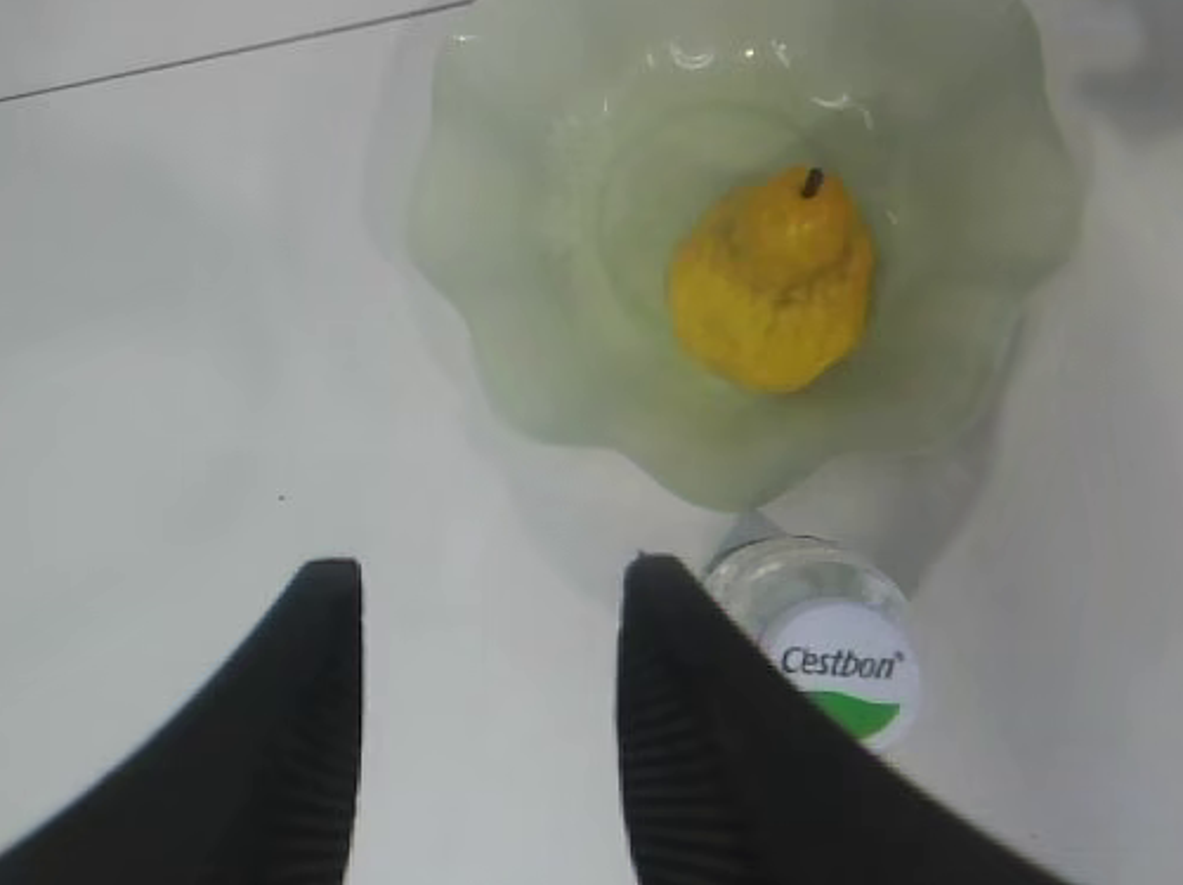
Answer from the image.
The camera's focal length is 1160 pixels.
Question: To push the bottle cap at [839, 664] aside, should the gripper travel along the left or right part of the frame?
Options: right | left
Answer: right

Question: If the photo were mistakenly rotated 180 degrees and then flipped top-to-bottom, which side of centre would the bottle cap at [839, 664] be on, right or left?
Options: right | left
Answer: left

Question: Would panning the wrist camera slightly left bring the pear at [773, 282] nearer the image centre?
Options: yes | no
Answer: no

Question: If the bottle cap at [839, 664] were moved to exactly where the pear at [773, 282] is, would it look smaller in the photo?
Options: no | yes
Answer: yes

